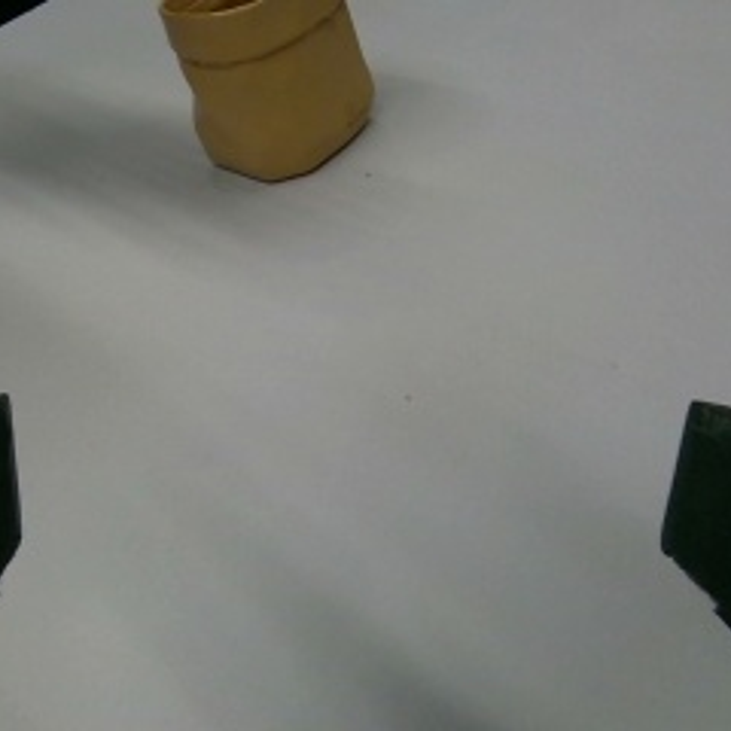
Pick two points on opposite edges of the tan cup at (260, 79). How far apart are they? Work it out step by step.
Actual size ≈ 7.7 cm
Opposite edges: (193, 100), (361, 48)
Size in pixels = sqrt((361 - 193)^2 + (100 - 48)^2) = 176 px
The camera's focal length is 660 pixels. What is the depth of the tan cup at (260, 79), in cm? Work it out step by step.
Distance from the camera = focal length * actual size / size in pixels = 660 * 7.7 / 176 = 28.9 cm
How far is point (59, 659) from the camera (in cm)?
17.5
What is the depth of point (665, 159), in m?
0.25
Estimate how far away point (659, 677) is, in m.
0.14
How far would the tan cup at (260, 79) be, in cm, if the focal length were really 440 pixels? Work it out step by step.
Distance from the camera = focal length * actual size / size in pixels = 440 * 7.7 / 176 = 19.2 cm
